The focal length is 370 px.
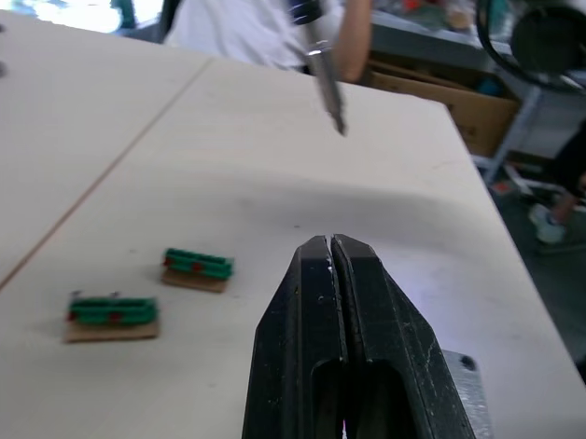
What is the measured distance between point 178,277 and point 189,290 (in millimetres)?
12

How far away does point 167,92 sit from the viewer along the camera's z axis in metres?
0.484

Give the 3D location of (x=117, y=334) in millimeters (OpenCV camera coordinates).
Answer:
(-103, 67, 212)

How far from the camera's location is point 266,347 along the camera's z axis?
0.206 feet

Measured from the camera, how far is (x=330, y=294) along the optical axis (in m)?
0.069

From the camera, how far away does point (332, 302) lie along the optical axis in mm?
68

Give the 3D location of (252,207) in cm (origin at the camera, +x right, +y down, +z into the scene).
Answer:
(-3.6, -1.1, 32.7)

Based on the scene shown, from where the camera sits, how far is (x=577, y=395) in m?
0.238

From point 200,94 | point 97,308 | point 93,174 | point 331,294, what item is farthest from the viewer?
point 200,94

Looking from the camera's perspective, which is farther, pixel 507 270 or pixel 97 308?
pixel 507 270

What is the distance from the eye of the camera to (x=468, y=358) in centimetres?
19.6

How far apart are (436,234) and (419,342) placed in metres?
0.302

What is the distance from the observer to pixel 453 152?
0.481 metres

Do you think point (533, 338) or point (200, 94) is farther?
point (200, 94)

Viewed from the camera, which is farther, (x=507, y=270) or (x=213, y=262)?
(x=507, y=270)

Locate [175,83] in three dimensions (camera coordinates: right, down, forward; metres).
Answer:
(-0.165, -0.192, 0.512)

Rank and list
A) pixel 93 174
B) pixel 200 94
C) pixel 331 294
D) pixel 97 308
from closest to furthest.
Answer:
pixel 331 294 → pixel 97 308 → pixel 93 174 → pixel 200 94

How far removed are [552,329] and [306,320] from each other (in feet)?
0.983

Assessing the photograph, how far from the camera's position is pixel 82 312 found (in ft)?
0.681

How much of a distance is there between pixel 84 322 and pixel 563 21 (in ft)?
1.231

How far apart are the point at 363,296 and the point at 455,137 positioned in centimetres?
52.1

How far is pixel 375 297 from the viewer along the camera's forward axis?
69mm
